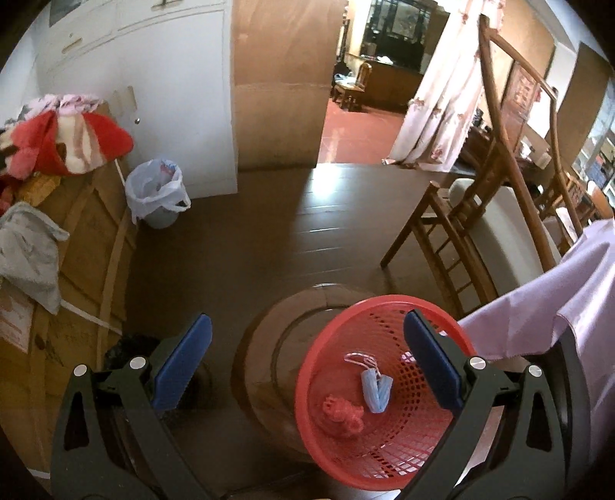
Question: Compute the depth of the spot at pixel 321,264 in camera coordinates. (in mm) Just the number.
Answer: 964

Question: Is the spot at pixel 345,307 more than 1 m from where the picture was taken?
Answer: no

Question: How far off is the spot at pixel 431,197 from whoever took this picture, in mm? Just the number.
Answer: 634

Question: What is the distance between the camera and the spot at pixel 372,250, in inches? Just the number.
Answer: 41.1

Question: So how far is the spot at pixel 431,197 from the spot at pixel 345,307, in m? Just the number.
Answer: 0.451

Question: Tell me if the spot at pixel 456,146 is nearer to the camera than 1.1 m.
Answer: no

